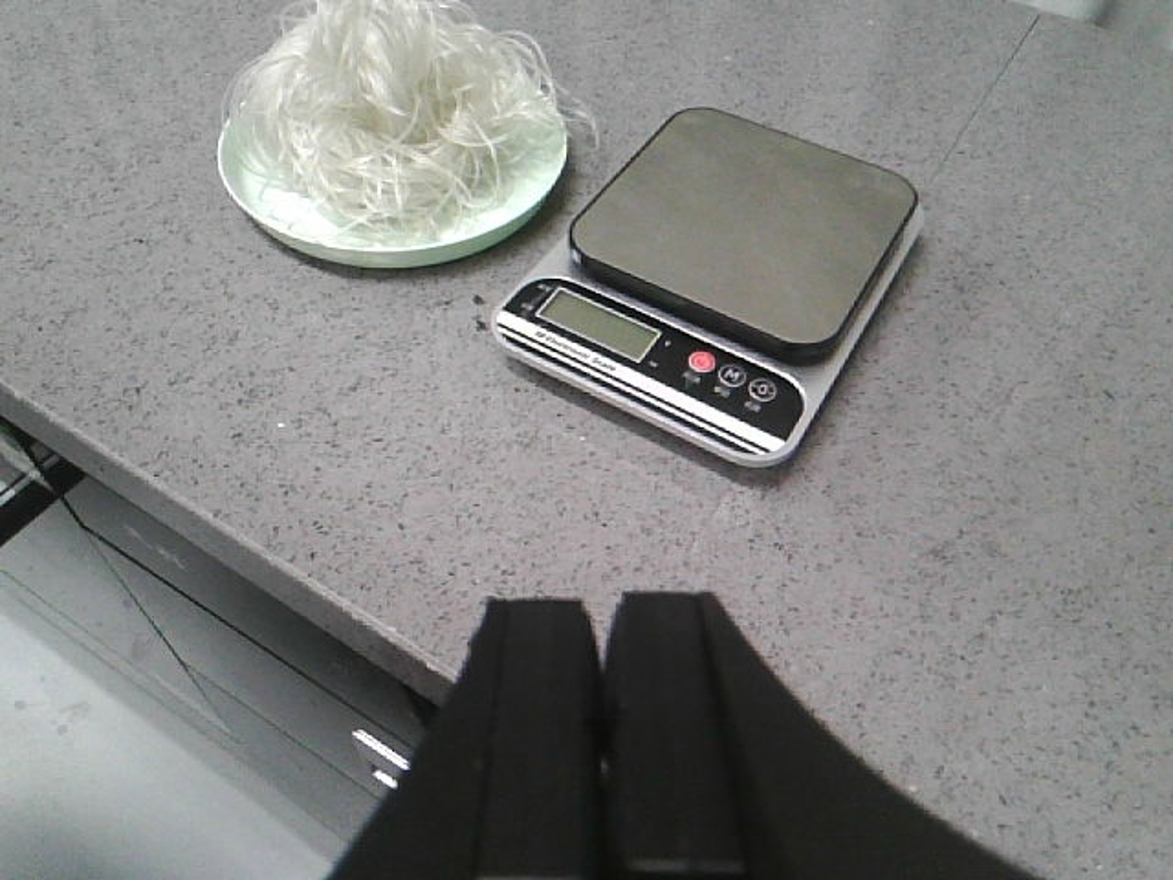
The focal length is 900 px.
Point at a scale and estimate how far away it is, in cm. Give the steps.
Pixel: (710, 294)
Opposite edges: (590, 201), (853, 347)
Apparent span = sqrt((853 - 590)^2 + (347 - 201)^2) = 301 px
Real span: about 14.2 cm
Distance from the camera = focal length * real span / apparent span = 900 * 14.2 / 301 = 42.5 cm
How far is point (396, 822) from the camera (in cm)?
7.3
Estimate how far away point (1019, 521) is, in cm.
37.8
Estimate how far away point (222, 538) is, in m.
0.36
